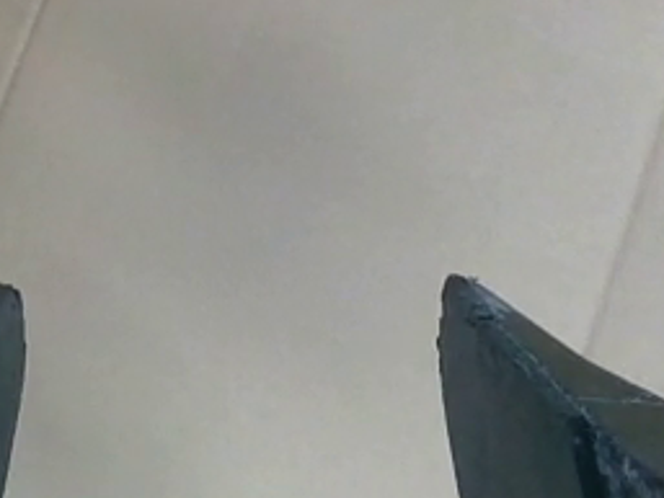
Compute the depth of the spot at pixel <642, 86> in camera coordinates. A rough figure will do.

~0.32 m

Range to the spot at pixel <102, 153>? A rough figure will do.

~0.30 m

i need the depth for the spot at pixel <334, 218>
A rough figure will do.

~0.31 m

